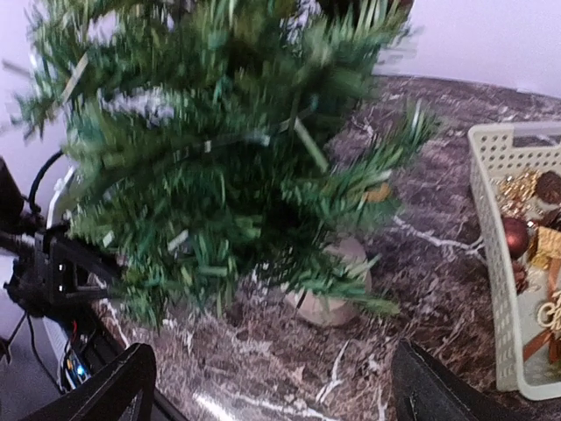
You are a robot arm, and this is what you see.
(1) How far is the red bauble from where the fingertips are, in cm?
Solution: 29.4 centimetres
